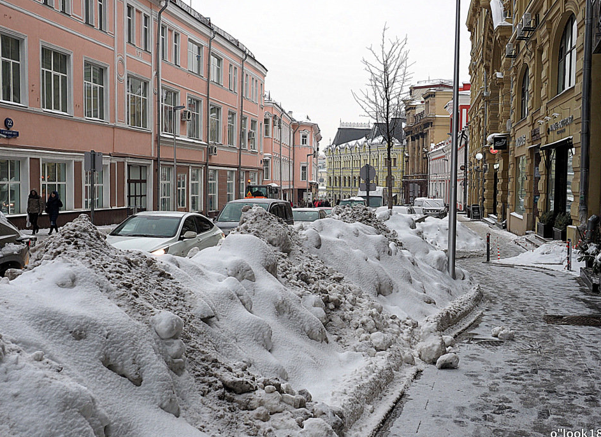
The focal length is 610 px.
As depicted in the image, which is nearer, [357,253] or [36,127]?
[357,253]

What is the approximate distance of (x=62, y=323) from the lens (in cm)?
391

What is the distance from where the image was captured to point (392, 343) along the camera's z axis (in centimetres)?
698

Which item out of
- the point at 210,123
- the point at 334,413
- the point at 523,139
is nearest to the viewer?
the point at 334,413

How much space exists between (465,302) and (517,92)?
2244cm

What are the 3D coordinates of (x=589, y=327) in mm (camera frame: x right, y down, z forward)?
(4270, 1617, 9119)

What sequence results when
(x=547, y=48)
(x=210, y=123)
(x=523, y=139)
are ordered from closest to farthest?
(x=547, y=48) < (x=523, y=139) < (x=210, y=123)

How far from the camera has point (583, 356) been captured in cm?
747

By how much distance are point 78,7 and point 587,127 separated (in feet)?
68.3

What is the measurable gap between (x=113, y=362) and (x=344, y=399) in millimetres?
2133

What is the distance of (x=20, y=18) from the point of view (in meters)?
22.1

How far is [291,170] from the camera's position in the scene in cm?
7896

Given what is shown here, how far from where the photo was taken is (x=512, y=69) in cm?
3161

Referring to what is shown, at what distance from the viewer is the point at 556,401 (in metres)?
5.86

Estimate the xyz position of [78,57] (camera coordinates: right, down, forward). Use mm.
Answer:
(-9543, -6923, 26173)

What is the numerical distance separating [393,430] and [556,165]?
18890 millimetres

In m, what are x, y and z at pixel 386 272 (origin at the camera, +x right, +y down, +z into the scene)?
(1.34, 0.84, 9.53)

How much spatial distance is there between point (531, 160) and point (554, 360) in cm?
2007

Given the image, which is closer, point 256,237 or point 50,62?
point 256,237

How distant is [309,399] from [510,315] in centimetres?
633

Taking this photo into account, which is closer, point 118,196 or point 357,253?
point 357,253

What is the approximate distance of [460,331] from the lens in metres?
8.85

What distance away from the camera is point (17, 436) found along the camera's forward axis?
9.85ft
